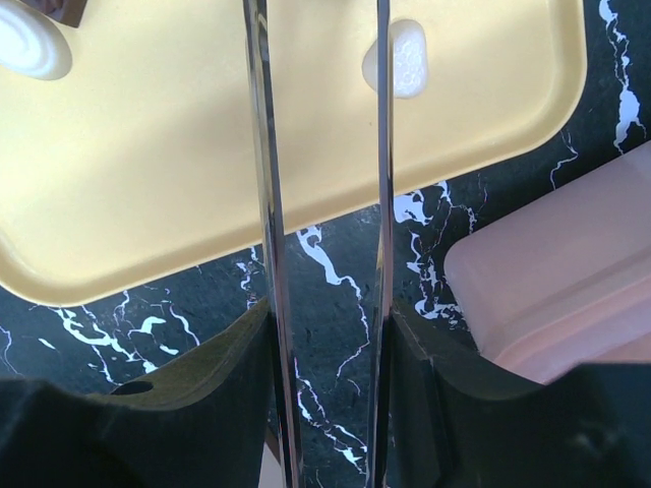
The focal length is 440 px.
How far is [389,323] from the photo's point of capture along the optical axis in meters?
0.13

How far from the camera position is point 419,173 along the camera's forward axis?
0.23 meters

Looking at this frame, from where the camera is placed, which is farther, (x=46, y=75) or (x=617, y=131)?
(x=617, y=131)

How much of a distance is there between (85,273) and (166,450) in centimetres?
21.2

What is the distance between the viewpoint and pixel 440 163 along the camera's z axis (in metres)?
0.22

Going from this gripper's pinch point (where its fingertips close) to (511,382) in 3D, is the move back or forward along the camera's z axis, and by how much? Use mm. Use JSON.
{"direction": "back", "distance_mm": 74}

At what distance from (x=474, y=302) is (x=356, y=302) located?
7.9 centimetres

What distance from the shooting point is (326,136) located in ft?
0.71

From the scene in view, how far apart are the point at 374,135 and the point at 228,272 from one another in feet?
0.36

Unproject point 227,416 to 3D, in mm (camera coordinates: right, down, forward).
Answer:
(-19, 33, 84)

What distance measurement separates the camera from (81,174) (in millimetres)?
217

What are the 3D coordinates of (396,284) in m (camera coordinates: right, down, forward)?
(0.042, 0.024, 0.259)

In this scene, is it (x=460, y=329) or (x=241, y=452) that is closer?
(x=241, y=452)

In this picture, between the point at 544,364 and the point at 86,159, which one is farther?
the point at 86,159

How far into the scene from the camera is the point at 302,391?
288mm

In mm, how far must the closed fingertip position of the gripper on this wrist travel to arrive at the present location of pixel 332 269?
103

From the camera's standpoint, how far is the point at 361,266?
0.25m

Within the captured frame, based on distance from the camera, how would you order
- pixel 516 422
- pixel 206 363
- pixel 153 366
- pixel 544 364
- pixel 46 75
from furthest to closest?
pixel 153 366
pixel 46 75
pixel 544 364
pixel 206 363
pixel 516 422

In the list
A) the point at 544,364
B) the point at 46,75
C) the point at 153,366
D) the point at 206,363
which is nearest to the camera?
the point at 206,363

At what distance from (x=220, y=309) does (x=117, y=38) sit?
0.480 feet

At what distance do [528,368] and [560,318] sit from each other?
20mm

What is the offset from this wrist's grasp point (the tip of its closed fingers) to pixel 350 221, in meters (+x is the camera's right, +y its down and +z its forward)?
(0.012, -0.033, 0.091)

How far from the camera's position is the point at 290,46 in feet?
0.66

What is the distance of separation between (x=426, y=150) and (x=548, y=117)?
6.2 centimetres

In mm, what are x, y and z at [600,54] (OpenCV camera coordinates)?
(135, -93, 212)

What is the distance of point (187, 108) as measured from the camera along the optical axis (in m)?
0.21

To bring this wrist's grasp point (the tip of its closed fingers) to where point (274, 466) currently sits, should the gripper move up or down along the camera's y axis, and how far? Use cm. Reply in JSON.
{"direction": "down", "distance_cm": 13.7}
